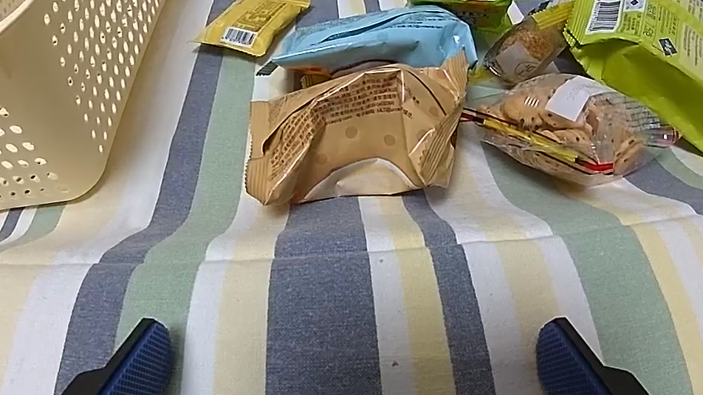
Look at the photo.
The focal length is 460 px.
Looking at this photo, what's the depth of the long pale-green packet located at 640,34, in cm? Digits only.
18.0
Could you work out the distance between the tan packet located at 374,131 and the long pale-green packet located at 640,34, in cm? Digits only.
14.3
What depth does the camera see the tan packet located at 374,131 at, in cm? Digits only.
18.2
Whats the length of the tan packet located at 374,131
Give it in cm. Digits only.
8.7
